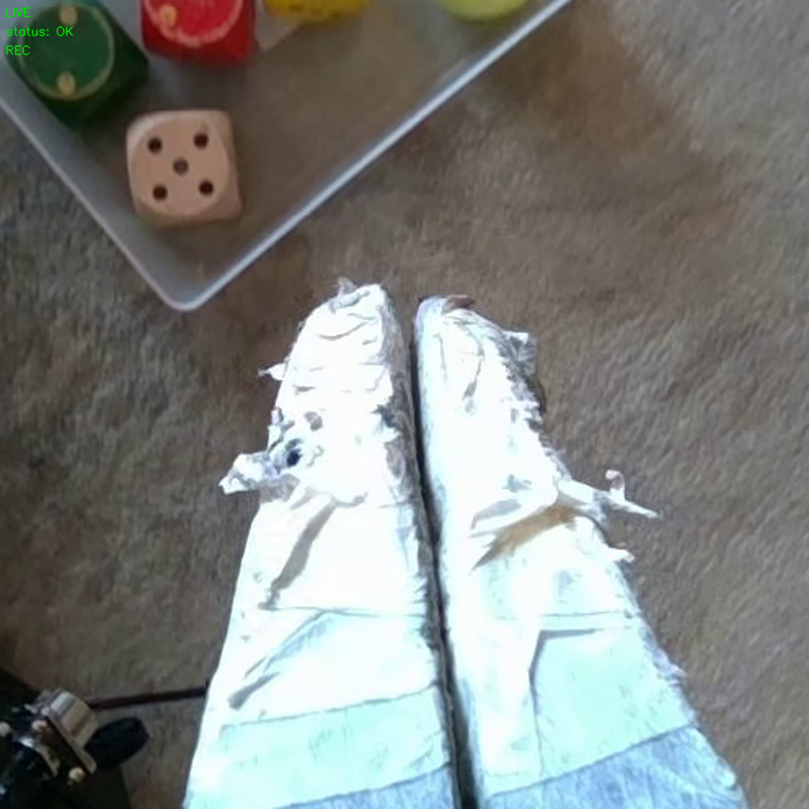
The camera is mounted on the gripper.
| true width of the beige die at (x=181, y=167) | 51 millimetres |
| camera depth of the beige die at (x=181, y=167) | 494 millimetres |
